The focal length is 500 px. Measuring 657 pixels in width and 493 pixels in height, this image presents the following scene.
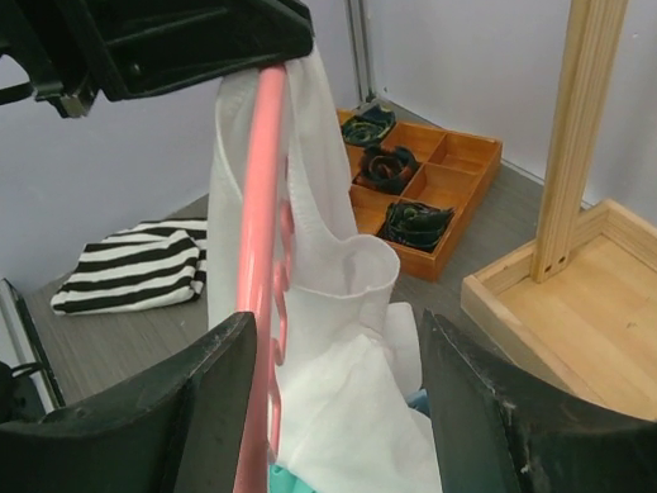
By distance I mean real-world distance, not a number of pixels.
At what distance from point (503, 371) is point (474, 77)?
2.514 ft

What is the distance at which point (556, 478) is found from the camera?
5.3 cm

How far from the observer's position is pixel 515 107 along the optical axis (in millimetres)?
736

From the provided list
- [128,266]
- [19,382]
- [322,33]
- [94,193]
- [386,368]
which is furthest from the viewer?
[322,33]

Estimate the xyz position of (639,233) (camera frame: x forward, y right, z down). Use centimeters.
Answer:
(59.5, 38.2, -1.6)

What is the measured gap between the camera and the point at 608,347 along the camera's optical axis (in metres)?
0.537

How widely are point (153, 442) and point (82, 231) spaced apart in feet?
2.765

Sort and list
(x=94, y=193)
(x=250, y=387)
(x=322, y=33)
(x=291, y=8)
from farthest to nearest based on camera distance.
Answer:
(x=322, y=33)
(x=94, y=193)
(x=291, y=8)
(x=250, y=387)

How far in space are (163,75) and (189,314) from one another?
20.17 inches

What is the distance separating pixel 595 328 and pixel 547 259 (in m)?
0.095

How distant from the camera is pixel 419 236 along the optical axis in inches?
24.94

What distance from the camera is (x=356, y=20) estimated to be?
0.907 m

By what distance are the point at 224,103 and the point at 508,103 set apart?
0.633 m

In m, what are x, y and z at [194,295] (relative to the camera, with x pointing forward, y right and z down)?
(0.695, -0.186, 0.069)

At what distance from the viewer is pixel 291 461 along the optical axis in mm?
329

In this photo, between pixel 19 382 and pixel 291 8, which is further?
pixel 19 382

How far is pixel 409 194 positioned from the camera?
2.369 feet

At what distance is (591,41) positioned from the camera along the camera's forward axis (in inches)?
15.19

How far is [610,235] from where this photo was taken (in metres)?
0.633

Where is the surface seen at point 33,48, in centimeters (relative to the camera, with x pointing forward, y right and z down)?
(17.8, -10.3, -6.9)

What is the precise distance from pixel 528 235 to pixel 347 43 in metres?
0.508

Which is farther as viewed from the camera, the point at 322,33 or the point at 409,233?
the point at 322,33
